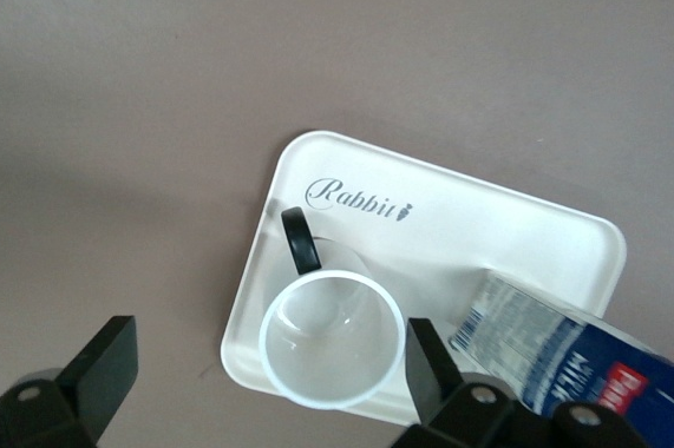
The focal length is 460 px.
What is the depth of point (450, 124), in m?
0.371
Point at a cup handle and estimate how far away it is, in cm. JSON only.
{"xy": [294, 223], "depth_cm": 30.6}
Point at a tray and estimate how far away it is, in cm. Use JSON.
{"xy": [429, 226], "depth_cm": 38.1}
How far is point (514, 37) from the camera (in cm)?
36.5
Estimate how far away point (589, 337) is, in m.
0.267
